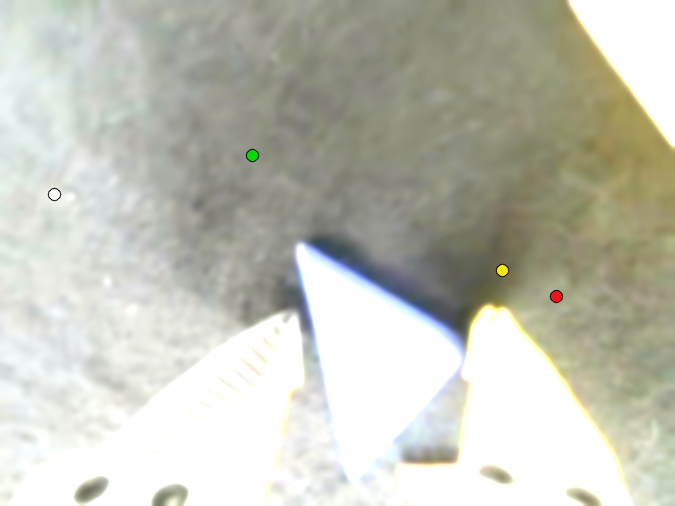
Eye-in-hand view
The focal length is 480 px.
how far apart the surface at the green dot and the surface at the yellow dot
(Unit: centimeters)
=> 6.4 centimetres
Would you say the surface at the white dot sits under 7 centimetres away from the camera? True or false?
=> False
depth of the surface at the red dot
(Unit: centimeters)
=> 11.7 centimetres
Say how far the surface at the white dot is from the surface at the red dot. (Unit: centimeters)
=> 11.9 centimetres
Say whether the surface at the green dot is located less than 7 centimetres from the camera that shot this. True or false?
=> False
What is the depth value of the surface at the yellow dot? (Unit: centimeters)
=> 11.4 centimetres
